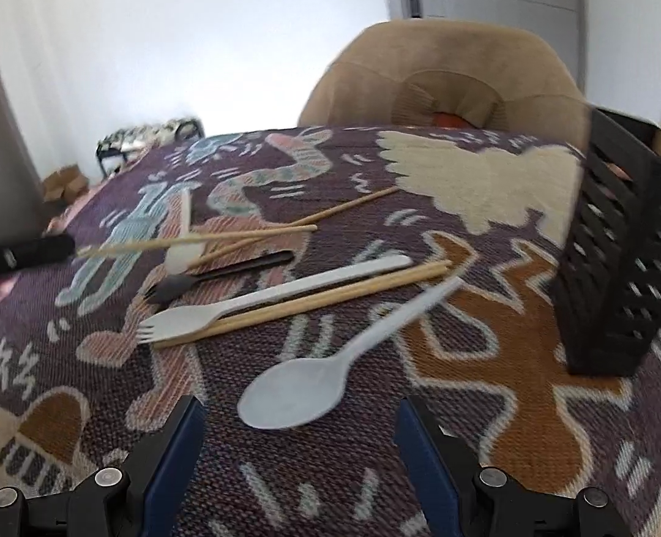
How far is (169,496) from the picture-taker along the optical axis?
6.9 centimetres

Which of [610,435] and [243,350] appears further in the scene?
[243,350]

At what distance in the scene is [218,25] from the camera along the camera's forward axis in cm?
148.2

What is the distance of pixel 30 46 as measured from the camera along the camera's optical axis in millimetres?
1551

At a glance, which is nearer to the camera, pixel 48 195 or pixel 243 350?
pixel 243 350

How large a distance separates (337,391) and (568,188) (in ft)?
1.052

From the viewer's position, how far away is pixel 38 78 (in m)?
1.714

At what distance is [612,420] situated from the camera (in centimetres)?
14.0

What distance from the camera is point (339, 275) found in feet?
0.785

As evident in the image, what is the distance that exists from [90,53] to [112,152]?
2.227ft

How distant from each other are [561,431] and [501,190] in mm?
241

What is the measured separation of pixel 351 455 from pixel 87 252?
31.9 centimetres

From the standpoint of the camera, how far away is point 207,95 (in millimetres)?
1737

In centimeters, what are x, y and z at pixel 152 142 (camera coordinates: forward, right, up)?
(168.8, -88.0, 66.1)

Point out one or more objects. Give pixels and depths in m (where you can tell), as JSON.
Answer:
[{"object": "black fork", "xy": [219, 275], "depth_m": 0.256}, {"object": "black slotted utensil holder", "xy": [629, 247]}, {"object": "white spoon", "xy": [323, 367], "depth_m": 0.180}, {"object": "chopstick", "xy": [194, 239], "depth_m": 0.296}, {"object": "white fork", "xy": [267, 292], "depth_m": 0.236}]

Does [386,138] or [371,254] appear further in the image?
[386,138]

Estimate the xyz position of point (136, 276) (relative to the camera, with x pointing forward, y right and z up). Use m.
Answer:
(0.277, -0.156, -0.004)

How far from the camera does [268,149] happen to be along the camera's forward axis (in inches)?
18.44
